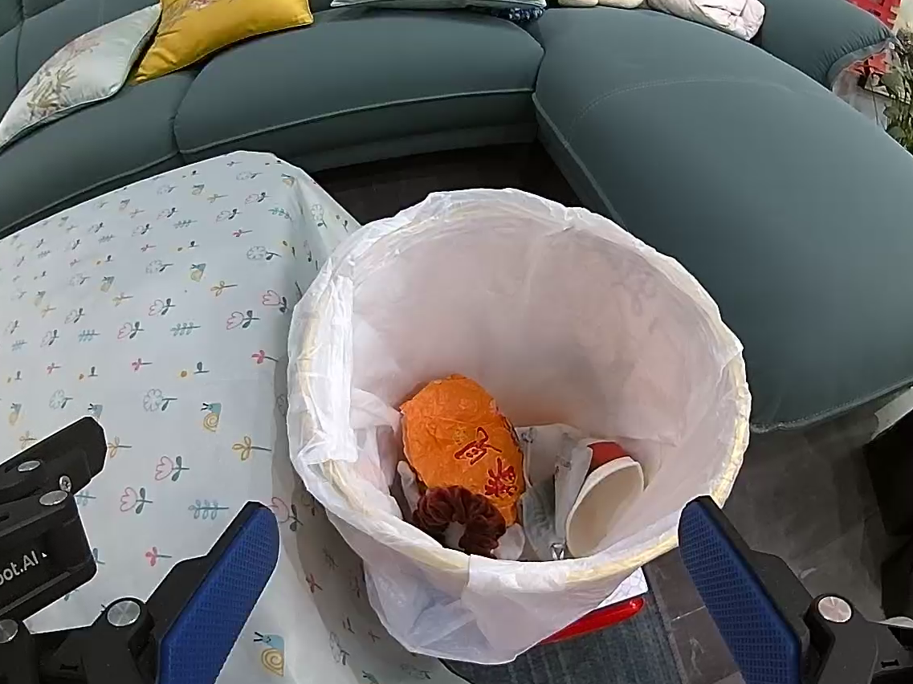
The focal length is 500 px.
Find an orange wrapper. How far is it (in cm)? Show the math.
Location: (457, 436)
Edges: (422, 388), (512, 523)
Span in pixels = sqrt((512 - 422)^2 + (523 - 388)^2) = 162 px
Actual span ≈ 12.6 cm
Depth = focal length * actual span / span in pixels = 500 * 12.6 / 162 = 38.9 cm
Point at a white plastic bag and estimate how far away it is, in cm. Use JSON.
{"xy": [523, 295], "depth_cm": 37.1}
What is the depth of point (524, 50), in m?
0.792
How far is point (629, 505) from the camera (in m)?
0.339
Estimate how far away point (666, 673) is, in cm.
53.1
